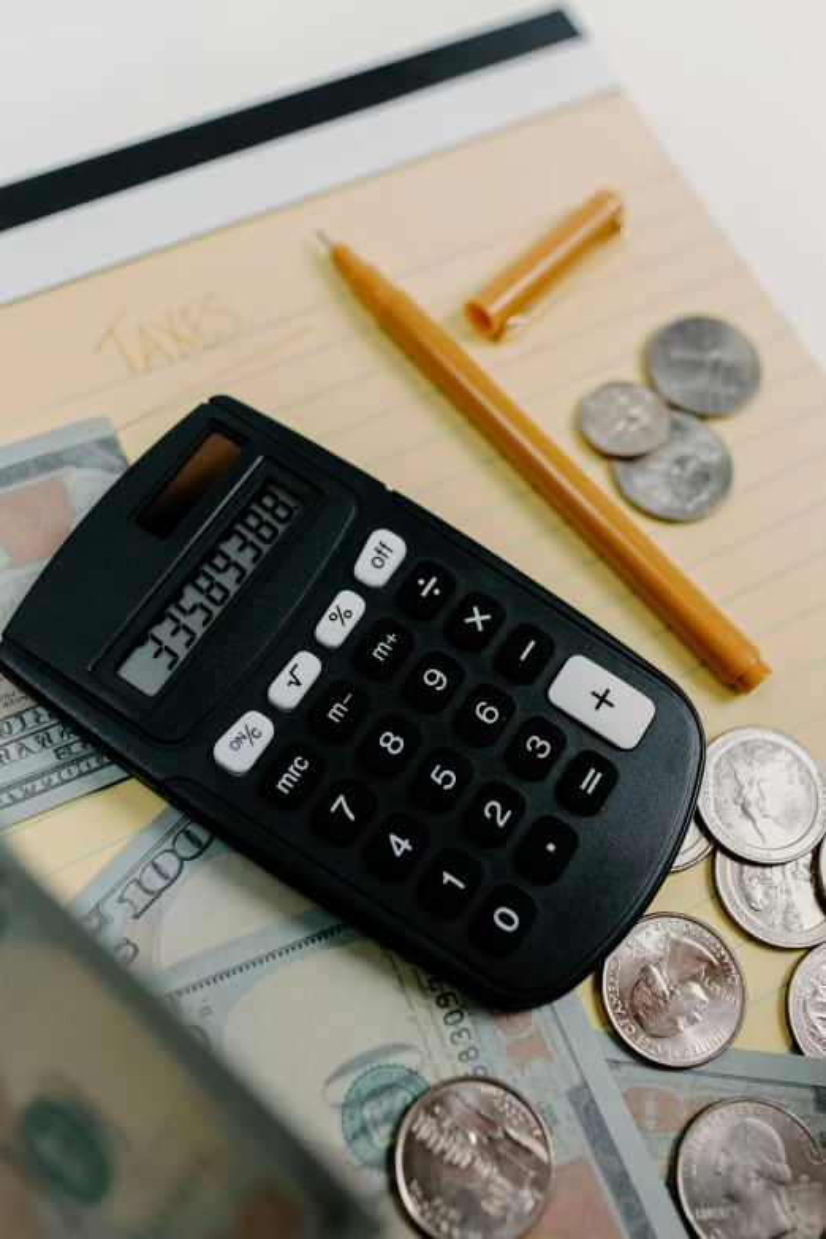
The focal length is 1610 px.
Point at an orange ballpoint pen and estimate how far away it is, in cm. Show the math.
Pixel: (556, 477)
Edge pixels: (322, 233), (758, 682)
Span in pixels = √((758 - 322)² + (682 - 233)²) = 626 px
Physical span ≈ 12.0 cm
Distance = focal length × physical span / span in pixels = 1610 × 12.0 / 626 = 30.9 cm
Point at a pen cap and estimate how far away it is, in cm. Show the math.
Pixel: (545, 263)
Edge pixels: (472, 326), (621, 198)
Span in pixels = √((621 - 472)² + (326 - 198)²) = 196 px
Physical span ≈ 4.0 cm
Distance = focal length × physical span / span in pixels = 1610 × 4.0 / 196 = 32.9 cm
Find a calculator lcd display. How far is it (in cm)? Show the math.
Pixel: (209, 589)
Edge pixels: (132, 684), (288, 491)
Span in pixels = √((288 - 132)² + (684 - 491)²) = 248 px
Physical span ≈ 4.4 cm
Distance = focal length × physical span / span in pixels = 1610 × 4.4 / 248 = 28.6 cm
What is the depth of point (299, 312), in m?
0.325
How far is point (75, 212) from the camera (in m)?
0.327
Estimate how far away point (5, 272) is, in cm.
31.9
